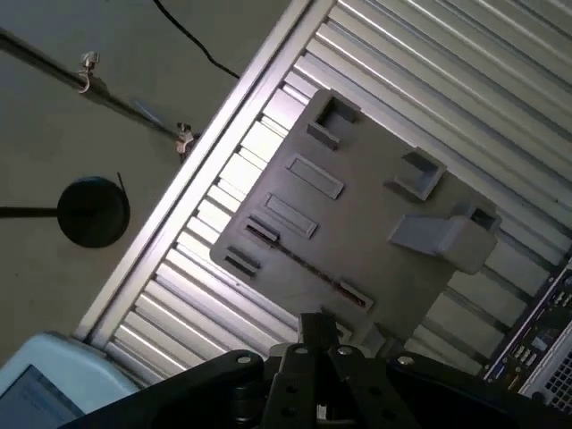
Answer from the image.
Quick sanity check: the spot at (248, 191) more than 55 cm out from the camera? No
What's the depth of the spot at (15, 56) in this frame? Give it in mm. From where the picture was taken, the spot at (15, 56) is about 340 mm away.
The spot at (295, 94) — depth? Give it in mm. The spot at (295, 94) sits 360 mm from the camera.
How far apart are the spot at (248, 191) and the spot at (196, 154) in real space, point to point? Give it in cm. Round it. The distance separating the spot at (248, 191) and the spot at (196, 154) is roughly 7 cm.
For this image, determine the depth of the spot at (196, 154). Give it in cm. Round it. From the viewpoint of this photo, the spot at (196, 154) is 36 cm away.
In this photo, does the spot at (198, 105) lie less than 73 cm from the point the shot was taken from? No
